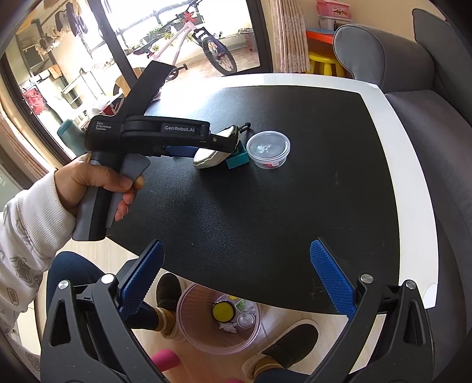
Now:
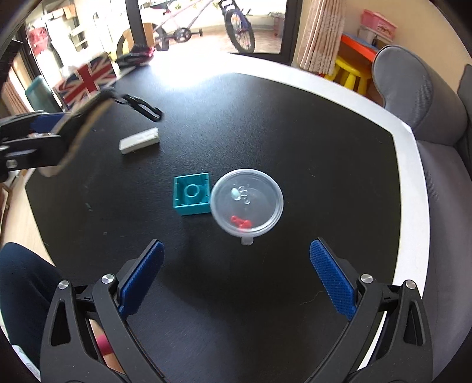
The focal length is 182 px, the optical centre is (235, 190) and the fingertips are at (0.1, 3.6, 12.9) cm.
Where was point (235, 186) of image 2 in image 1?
[259, 145]
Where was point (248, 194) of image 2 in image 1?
[268, 146]
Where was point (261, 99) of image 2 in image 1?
[259, 100]
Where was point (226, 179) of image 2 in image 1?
[252, 140]
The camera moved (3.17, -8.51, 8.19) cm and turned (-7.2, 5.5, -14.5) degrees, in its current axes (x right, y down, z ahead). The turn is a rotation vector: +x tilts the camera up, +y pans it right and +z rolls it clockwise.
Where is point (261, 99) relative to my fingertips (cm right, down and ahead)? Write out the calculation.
In image 1: (259, 100)
Lens distortion: too large to triangulate
Estimated depth ≈ 25.3 cm
Right of the camera ≈ 4.0 cm
Down from the camera ≈ -14.1 cm
From the fingertips = (right, down, depth) - fingertips = (4.0, -14.1, 25.3) - (0.1, 3.6, 12.9) = (3.9, -17.7, 12.4) cm
If I closed now, would that point be between the fingertips? no
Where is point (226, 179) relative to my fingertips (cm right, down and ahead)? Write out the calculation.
In image 1: (252, 140)
Lens distortion: too large to triangulate
Estimated depth ≈ 15.7 cm
Right of the camera = (x - centre x) × depth / focal length = (226 - 235) × 15.7 / 182 = -0.8 cm
Down from the camera = (y - centre y) × depth / focal length = (179 - 190) × 15.7 / 182 = -0.9 cm
From the fingertips = (right, down, depth) - fingertips = (-0.8, -0.9, 15.7) - (0.1, 3.6, 12.9) = (-0.9, -4.5, 2.8) cm
If I closed now, would that point be between the fingertips? no
